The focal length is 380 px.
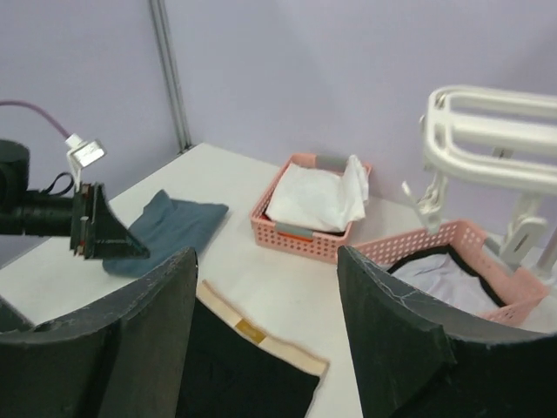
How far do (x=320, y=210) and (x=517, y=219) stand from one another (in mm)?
571

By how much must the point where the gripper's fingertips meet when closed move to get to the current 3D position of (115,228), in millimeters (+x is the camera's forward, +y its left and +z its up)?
(343, 211, -9)

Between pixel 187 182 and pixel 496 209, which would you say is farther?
pixel 187 182

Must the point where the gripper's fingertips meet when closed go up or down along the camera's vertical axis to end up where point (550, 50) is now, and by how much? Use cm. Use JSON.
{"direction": "up", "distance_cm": 28.1}

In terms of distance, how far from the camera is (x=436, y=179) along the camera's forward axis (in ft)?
0.896

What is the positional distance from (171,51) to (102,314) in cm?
114.7

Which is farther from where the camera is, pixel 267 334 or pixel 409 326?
pixel 267 334

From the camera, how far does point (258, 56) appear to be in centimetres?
93.9

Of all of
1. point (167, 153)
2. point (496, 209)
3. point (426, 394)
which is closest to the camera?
point (426, 394)

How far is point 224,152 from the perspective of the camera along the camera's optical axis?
1.168 metres

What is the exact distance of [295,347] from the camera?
63.4 centimetres

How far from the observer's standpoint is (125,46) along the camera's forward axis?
982 millimetres

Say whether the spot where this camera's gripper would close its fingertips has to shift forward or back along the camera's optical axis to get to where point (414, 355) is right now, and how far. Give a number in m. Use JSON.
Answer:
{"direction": "back", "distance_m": 0.079}

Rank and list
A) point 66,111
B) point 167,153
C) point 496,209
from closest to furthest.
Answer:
point 496,209
point 66,111
point 167,153

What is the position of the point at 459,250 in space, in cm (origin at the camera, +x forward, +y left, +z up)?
(77.4, -37.0, -8.4)

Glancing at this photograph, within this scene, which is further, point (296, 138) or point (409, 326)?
point (296, 138)

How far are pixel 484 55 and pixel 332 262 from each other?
0.478 meters

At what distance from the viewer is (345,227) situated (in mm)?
783

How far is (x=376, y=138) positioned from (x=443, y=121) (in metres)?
0.617

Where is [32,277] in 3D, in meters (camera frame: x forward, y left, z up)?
(0.785, 0.525, -0.146)

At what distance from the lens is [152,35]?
40.91 inches

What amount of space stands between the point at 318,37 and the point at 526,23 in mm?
387

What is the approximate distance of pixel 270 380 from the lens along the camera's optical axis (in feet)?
1.926

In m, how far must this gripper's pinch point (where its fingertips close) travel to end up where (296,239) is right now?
0.631

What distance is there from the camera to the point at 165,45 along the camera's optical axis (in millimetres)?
1066

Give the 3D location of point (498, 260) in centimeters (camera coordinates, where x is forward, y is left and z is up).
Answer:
(69.5, -40.3, -9.5)

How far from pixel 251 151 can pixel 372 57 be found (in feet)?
1.506
